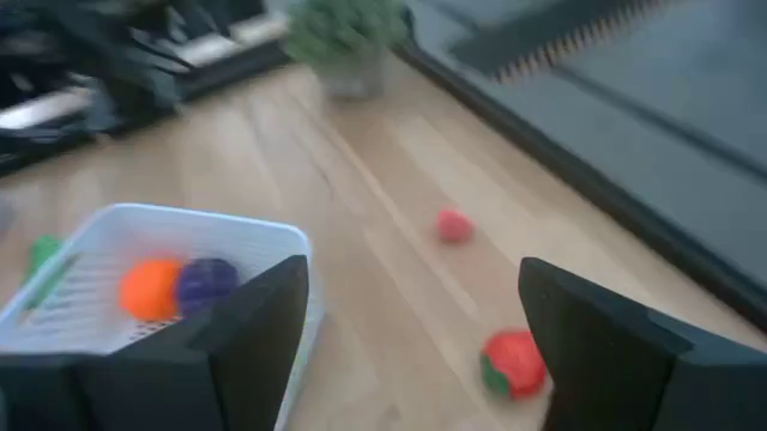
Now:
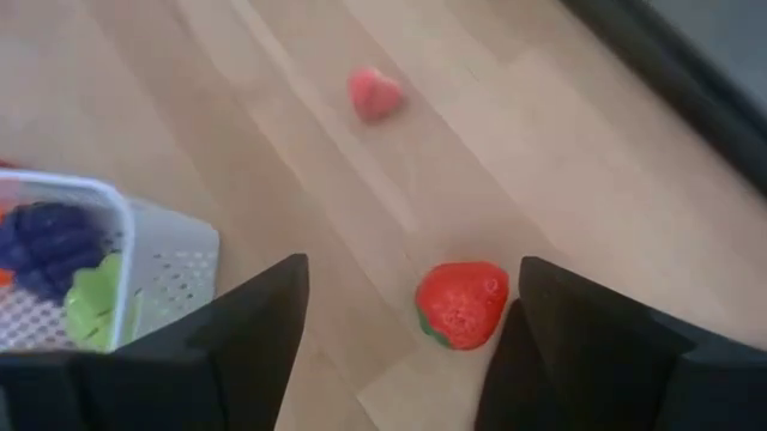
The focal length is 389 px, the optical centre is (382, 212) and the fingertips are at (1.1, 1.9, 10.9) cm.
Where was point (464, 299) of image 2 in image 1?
[520, 349]
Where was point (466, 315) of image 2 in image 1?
[522, 361]
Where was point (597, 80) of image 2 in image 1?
[599, 231]
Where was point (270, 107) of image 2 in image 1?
[378, 231]
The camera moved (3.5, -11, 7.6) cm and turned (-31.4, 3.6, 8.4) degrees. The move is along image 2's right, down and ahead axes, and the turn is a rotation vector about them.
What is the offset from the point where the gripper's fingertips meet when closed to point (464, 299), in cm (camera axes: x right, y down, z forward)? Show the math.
Same point in image 1: (520, 349)
Lens distortion: small
Corrected for the turn = (520, 349) rotated by (31.4, -3.6, -8.4) degrees = (492, 110)
Parallax in y = 110 - 299 = -189 px
Pixels from centre = 110 - 212 = -102 px
Depth = (focal length * move down - pixels from centre * move ahead) / parallax = (389 * (-11) - (-102) * 7.6) / (-189) = (-4279 - (-775.2)) / (-189) = -3503.8 / (-189) = 18.5 cm
Right of the camera = (x - centre x) * depth / focal length = (464 - 382) * 18.5 / 389 = 3.9 cm
Down from the camera = (y - centre y) * depth / focal length = (299 - 212) * 18.5 / 389 = 4.1 cm
Offset = (right, down, depth) - fingertips = (3.9, 4.1, 18.5) - (1.1, 1.9, 10.9) = (2.8, 2.2, 7.6) cm
Would closing now pinch that exact spot? no
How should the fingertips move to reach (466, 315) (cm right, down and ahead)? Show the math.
Same point in image 1: (522, 361)
Lens distortion: small
Corrected for the turn = (522, 361) rotated by (31.4, -3.6, -8.4) degrees = (493, 121)
Parallax in y = 121 - 315 = -194 px
Pixels from centre = 121 - 212 = -91 px
Depth = (focal length * move down - pixels from centre * move ahead) / parallax = (389 * (-11) - (-91) * 7.6) / (-194) = (-4279 - (-691.6)) / (-194) = -3587.4 / (-194) = 18.5 cm
Right of the camera = (x - centre x) * depth / focal length = (466 - 382) * 18.5 / 389 = 4.0 cm
Down from the camera = (y - centre y) * depth / focal length = (315 - 212) * 18.5 / 389 = 4.9 cm
Offset = (right, down, depth) - fingertips = (4.0, 4.9, 18.5) - (1.1, 1.9, 10.9) = (2.9, 3.0, 7.6) cm
Would closing now pinch that exact spot? no
